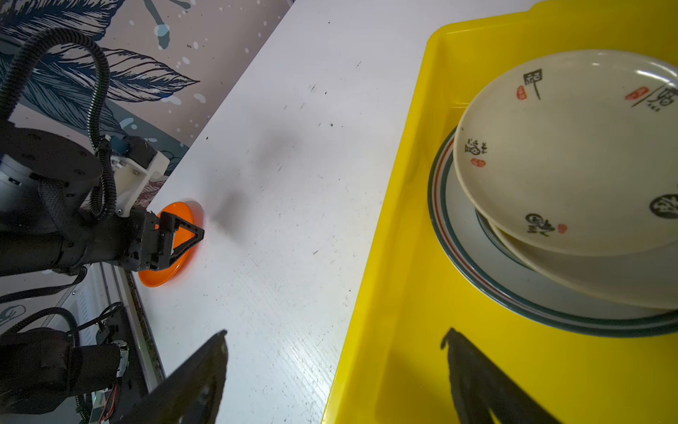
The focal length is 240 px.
Q: How far are you from the stacked plates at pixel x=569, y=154? Measure from the fingertips. [inches]
A: 8.6 in
